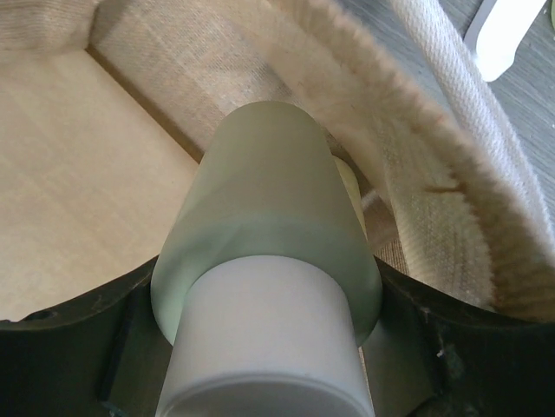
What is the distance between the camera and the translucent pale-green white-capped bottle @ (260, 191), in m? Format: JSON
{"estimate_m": 0.094}
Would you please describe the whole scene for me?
A black gripper is holding a translucent pale-green bottle with a white cap over an open beige woven bag. The bag has a white rope handle and rests on a grey surface. Part of a white object can be seen near the top right corner.
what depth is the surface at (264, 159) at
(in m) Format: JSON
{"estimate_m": 0.113}
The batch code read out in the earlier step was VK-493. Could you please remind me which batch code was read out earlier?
The batch code read out earlier was VK-493.
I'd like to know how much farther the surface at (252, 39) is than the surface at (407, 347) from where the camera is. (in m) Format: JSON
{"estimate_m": 0.173}
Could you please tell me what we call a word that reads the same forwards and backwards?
A palindrome
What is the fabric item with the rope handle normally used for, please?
Carrying things
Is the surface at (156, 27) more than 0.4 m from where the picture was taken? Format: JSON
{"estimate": false}
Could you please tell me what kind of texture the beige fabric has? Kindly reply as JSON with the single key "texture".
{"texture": "woven"}
